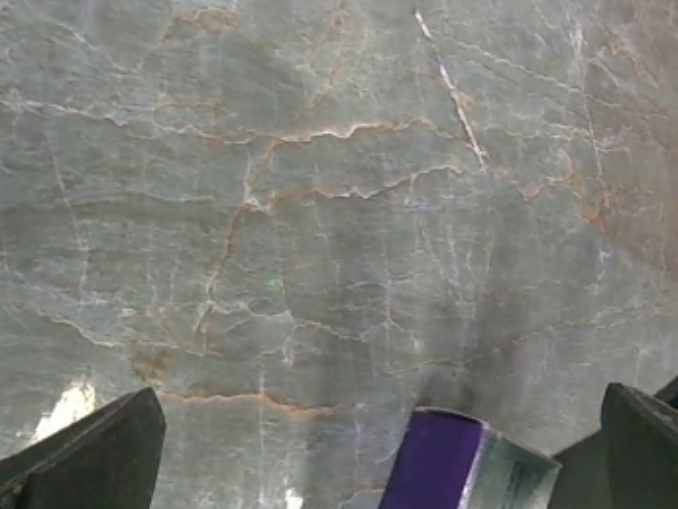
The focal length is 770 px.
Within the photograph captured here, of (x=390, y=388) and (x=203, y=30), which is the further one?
(x=390, y=388)

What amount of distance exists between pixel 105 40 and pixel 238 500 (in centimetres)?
14.4

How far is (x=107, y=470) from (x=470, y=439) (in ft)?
0.524

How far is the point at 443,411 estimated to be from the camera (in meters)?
0.283

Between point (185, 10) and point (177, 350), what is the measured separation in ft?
0.330

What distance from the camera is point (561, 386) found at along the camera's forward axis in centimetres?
34.6

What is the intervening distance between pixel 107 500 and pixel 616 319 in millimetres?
306

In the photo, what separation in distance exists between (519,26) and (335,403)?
7.00 inches

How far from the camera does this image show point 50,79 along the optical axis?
21.2cm

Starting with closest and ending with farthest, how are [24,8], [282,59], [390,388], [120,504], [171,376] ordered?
[120,504], [24,8], [171,376], [282,59], [390,388]

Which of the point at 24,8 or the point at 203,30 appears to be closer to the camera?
the point at 24,8

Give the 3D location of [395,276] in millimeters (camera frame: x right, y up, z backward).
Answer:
(21, -8, -285)

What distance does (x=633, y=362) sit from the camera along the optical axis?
383 mm

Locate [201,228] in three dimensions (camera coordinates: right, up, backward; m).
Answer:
(-0.041, 0.007, -0.238)

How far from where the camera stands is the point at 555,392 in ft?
1.128

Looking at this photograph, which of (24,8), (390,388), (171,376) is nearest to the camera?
(24,8)

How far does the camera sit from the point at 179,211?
234mm

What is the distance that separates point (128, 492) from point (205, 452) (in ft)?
0.357

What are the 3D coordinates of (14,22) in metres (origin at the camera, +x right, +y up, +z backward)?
(-0.083, 0.059, -0.207)

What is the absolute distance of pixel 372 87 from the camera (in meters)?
0.279

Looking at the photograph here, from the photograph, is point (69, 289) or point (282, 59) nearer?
point (69, 289)

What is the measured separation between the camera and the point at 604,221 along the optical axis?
0.366m

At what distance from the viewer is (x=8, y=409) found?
0.670 feet
